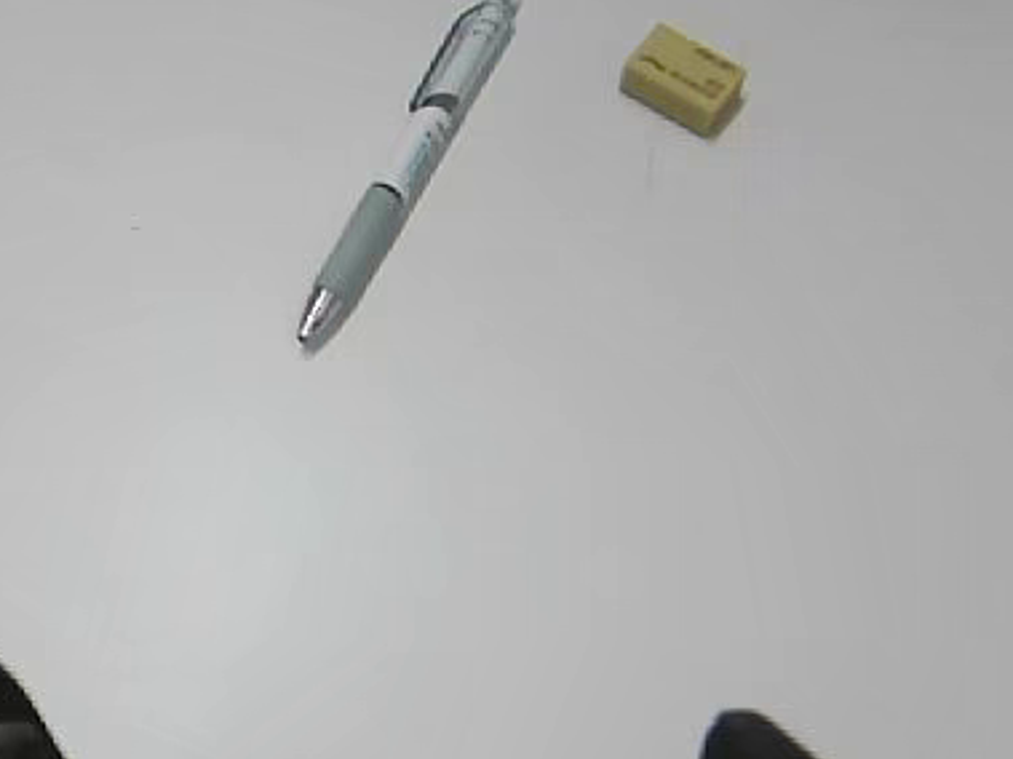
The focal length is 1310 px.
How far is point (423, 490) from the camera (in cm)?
35.0
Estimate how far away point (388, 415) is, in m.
0.359
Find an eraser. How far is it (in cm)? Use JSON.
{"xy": [682, 76], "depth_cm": 39.7}
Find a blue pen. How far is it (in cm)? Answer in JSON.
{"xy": [402, 175], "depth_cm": 38.3}
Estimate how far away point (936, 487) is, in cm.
35.4
